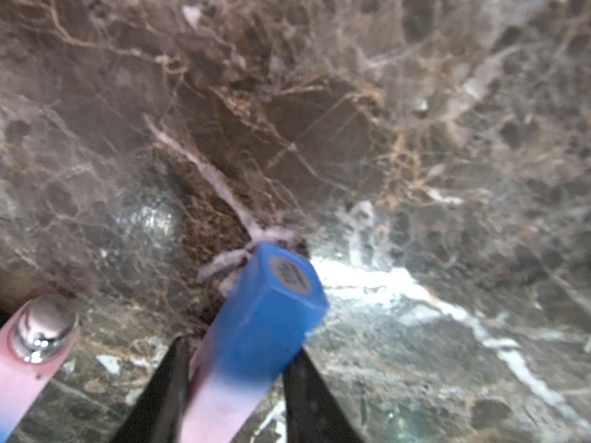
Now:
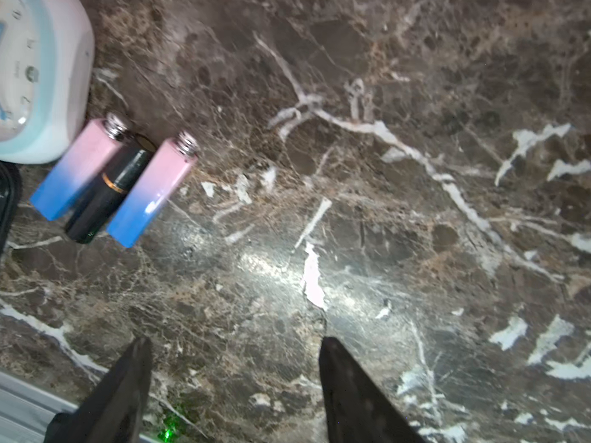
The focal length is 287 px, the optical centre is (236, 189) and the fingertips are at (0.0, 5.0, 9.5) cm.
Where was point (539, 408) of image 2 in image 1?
out of view
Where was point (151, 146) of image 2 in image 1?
out of view
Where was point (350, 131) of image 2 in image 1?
[346, 283]
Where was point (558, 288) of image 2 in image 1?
out of view
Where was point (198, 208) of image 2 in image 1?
[99, 386]
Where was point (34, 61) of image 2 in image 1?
out of view
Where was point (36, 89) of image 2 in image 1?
out of view
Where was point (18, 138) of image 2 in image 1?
out of view
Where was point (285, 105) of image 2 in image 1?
[226, 245]
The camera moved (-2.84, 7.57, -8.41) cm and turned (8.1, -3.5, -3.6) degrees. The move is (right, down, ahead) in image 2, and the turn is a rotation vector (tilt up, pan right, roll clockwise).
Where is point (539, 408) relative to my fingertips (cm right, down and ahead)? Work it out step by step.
Same point in image 1: out of view, so can't triangulate
Depth by eye ≈ 19.7 cm
Right of the camera ≈ 20.9 cm
Down from the camera ≈ 14.1 cm
Offset = (right, down, depth) - fingertips = (20.9, 14.1, 19.7) - (0.0, 5.0, 9.5) = (20.9, 9.1, 10.2) cm
Would the fingertips close on that exact spot? no
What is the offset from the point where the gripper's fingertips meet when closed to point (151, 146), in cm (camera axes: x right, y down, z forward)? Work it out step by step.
Same point in image 1: out of view, so can't triangulate
Depth by eye ≈ 17.7 cm
Right of the camera ≈ -5.2 cm
Down from the camera ≈ -2.5 cm
Offset = (right, down, depth) - fingertips = (-5.2, -2.5, 17.7) - (0.0, 5.0, 9.5) = (-5.2, -7.5, 8.2) cm
Would the fingertips close on that exact spot? no
